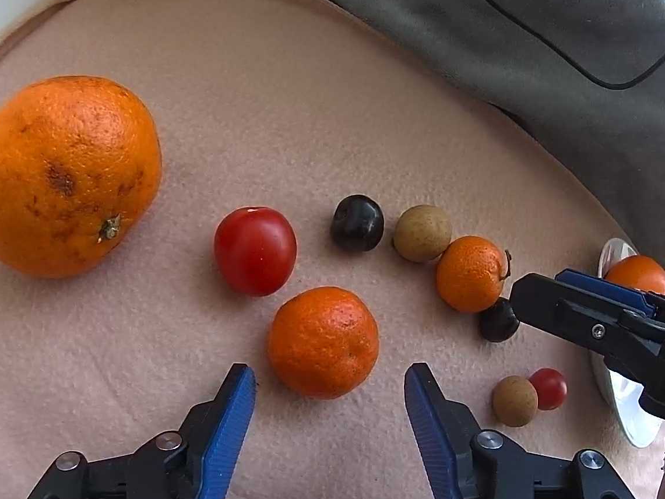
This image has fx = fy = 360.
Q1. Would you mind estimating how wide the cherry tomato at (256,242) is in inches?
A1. Roughly 1.2 in

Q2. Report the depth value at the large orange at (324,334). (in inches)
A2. Roughly 4.6 in

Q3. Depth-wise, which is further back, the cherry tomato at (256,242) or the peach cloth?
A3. The peach cloth

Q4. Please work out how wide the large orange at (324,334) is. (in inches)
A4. Roughly 1.5 in

